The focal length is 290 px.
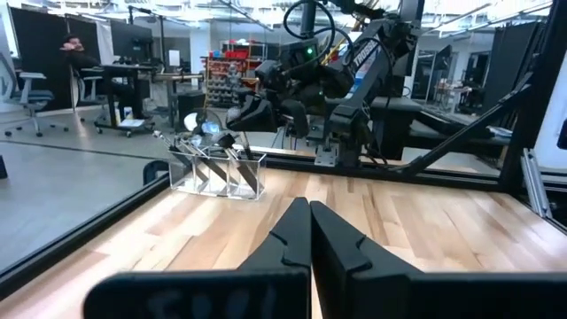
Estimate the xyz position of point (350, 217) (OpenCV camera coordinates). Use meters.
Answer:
(0.112, 0.097, 0.500)

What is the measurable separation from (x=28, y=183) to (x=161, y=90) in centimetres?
210.8

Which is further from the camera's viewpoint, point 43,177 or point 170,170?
point 43,177

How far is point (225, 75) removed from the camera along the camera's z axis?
4.106 metres

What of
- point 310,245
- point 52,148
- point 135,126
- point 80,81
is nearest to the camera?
point 310,245

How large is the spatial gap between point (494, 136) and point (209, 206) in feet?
2.952

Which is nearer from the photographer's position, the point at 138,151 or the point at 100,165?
the point at 100,165

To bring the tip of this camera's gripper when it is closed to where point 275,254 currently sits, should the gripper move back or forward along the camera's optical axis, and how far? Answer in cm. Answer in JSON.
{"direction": "back", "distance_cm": 4.5}

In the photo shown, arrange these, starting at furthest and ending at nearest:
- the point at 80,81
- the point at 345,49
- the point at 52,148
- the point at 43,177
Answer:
the point at 80,81 > the point at 52,148 > the point at 43,177 > the point at 345,49

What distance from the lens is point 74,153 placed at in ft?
10.307

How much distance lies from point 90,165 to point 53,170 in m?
0.295

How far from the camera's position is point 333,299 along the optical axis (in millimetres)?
72

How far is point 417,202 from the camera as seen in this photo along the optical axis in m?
0.572

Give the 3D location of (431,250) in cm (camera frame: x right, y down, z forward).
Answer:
(21.2, 12.9, 41.8)

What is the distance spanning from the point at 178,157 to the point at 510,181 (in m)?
0.711

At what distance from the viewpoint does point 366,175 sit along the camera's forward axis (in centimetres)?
68.2

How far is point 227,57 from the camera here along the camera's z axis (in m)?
4.043

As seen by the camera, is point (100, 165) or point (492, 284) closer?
point (492, 284)

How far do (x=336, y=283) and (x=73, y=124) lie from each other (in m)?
5.342

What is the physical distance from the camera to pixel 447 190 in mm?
642

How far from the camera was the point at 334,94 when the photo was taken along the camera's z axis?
0.592 m

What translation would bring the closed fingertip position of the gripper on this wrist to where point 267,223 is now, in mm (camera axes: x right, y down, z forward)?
(-41, 81, 355)

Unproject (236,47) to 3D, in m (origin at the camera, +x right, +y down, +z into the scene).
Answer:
(-0.695, -1.622, 4.046)

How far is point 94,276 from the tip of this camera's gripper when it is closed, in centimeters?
34.0

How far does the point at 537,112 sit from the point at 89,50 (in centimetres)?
528.4

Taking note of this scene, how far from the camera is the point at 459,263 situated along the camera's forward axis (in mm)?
392

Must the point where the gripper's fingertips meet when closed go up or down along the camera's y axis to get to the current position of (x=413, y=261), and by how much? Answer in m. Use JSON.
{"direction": "down", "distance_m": 0.117}
